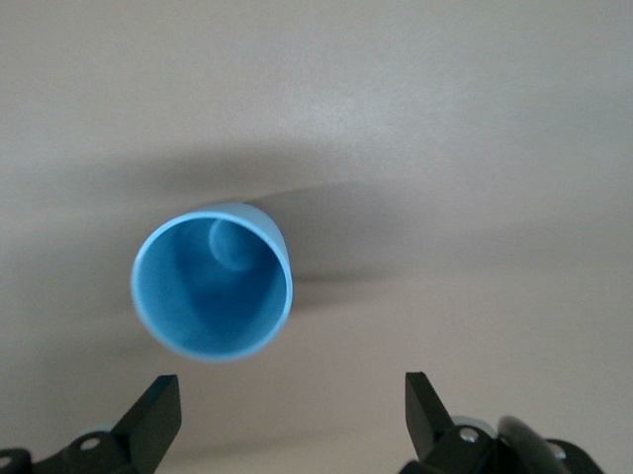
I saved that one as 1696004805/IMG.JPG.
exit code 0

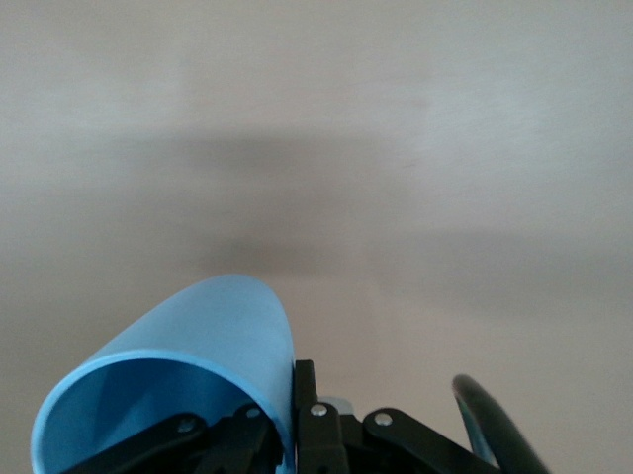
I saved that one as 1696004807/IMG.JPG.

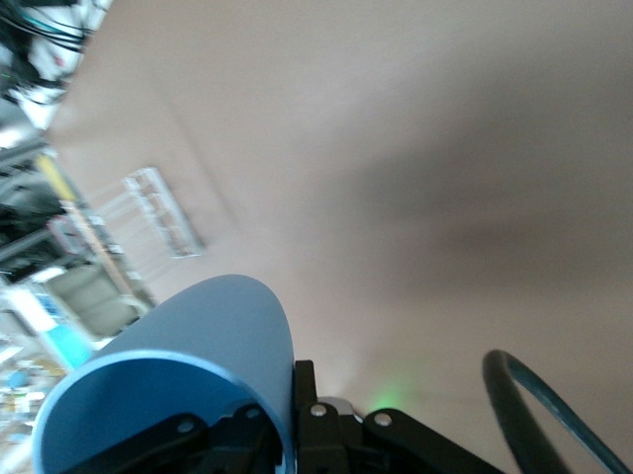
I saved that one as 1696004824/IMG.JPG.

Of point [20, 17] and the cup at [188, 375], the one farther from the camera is point [20, 17].
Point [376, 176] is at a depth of 507 millimetres.
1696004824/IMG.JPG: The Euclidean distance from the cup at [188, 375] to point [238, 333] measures 77 millimetres.
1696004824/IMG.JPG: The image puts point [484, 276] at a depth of 487 millimetres.
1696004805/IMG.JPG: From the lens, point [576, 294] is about 306 millimetres away.
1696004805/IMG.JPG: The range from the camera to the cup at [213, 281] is 270 millimetres.
